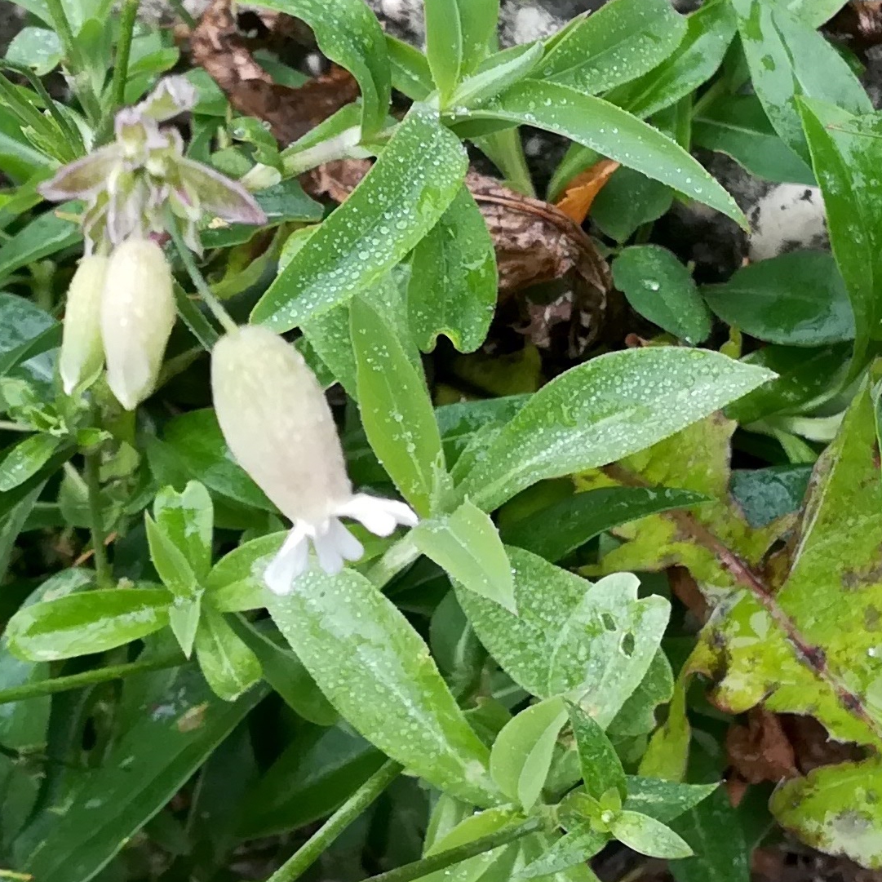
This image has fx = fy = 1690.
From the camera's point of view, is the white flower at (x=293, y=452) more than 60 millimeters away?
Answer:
yep
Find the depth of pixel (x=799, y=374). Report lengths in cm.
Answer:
That's 15.3 centimeters.
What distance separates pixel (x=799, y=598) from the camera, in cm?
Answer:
I'd say 14.3 centimeters.
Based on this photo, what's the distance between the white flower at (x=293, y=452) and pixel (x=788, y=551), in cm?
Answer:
Straight line: 5.6 centimeters.
